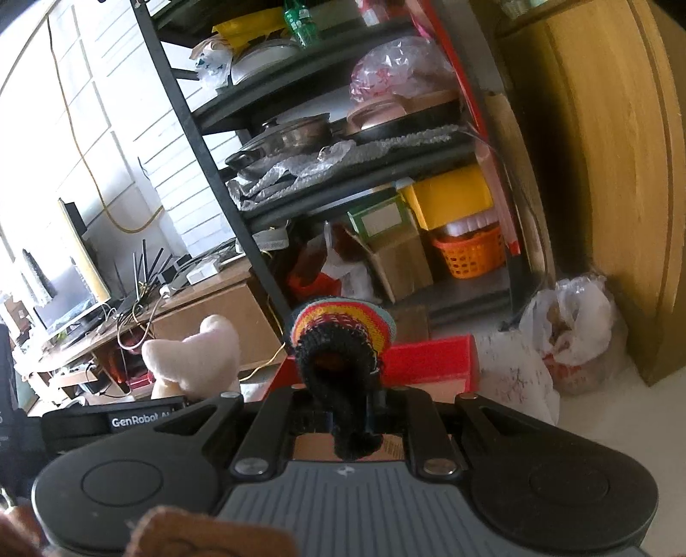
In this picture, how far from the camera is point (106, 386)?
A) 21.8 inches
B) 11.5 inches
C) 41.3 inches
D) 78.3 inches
C) 41.3 inches
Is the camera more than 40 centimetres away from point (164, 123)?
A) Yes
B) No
A) Yes
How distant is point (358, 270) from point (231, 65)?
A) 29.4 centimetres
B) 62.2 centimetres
B) 62.2 centimetres
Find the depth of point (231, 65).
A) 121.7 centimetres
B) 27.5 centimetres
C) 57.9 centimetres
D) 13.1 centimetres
C) 57.9 centimetres
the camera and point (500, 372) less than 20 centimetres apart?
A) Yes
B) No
B) No
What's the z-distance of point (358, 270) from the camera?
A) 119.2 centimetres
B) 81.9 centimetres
B) 81.9 centimetres
